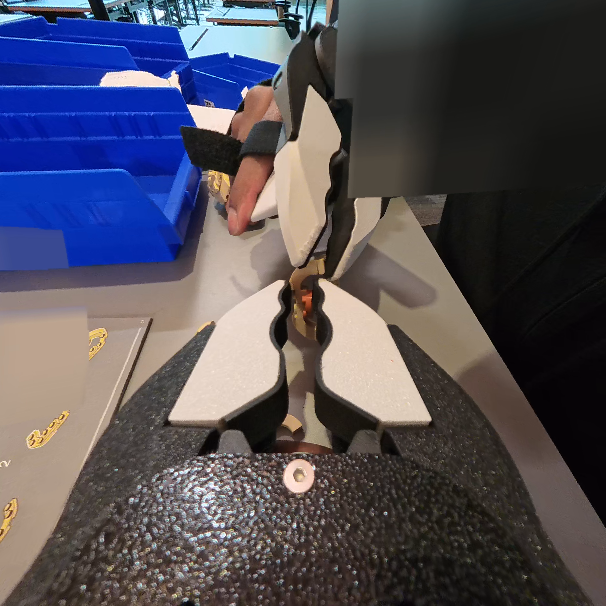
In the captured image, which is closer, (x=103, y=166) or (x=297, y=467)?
(x=297, y=467)

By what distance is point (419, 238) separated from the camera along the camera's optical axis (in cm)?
30.9

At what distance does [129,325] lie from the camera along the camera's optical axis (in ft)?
0.726

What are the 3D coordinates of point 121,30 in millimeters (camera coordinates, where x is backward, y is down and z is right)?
(-521, -558, -371)

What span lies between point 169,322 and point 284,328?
0.166 meters

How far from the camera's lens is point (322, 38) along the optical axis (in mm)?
135

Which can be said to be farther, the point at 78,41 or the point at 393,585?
the point at 78,41

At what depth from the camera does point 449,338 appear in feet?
0.741

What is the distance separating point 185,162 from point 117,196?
5.25 inches

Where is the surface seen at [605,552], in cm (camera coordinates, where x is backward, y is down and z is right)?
(-14.4, 14.1, 17.1)

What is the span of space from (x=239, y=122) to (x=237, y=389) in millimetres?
188

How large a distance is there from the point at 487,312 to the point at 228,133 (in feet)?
0.935

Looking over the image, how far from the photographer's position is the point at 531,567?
0.041 metres

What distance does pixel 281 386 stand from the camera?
0.072 m

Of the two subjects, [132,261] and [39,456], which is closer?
[39,456]

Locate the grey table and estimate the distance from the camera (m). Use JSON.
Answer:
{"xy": [410, 262], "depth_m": 0.283}

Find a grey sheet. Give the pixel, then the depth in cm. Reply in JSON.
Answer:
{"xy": [108, 377], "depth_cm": 19.4}

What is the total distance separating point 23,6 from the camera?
239.5 cm

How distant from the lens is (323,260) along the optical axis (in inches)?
5.22
